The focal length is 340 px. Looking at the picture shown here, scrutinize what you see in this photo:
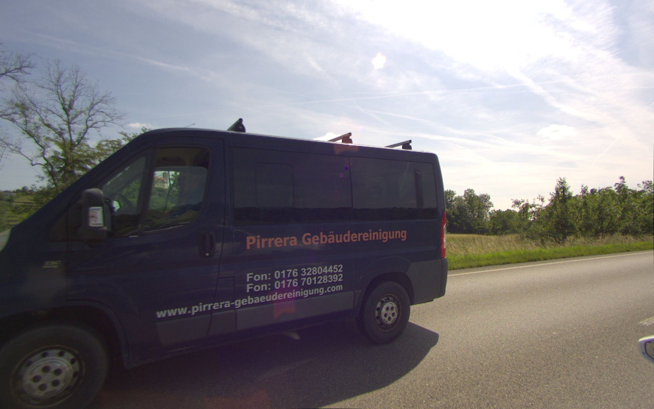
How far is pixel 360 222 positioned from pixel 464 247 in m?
1.70

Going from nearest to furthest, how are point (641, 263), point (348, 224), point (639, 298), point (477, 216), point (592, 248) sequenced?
point (348, 224)
point (477, 216)
point (639, 298)
point (641, 263)
point (592, 248)

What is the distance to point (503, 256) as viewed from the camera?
34.2ft

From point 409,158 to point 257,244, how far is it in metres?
2.12

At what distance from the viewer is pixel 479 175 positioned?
4710 millimetres

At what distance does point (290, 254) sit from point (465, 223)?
8.29 feet

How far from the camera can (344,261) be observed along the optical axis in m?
3.43

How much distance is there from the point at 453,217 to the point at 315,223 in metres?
1.98

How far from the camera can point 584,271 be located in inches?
333

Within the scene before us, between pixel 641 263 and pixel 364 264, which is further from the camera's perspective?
pixel 641 263

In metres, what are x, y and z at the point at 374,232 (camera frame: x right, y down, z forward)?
(0.49, 0.27, 3.66)

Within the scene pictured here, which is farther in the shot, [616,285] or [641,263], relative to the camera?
[641,263]

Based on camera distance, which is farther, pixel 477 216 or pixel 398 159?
pixel 477 216

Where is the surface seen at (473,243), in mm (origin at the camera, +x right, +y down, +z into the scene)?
(1939, 466, 4503)

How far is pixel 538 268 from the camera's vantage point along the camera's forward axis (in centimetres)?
875

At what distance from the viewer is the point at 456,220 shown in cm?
435

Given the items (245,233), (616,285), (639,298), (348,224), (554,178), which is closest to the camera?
(245,233)

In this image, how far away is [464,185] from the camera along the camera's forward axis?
14.6 feet

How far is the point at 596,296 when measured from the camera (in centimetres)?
585

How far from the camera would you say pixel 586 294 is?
595 centimetres

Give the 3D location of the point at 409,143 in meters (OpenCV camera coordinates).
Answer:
(1.02, -0.78, 4.27)

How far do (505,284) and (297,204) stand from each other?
5.32 meters

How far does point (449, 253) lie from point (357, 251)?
1.39m
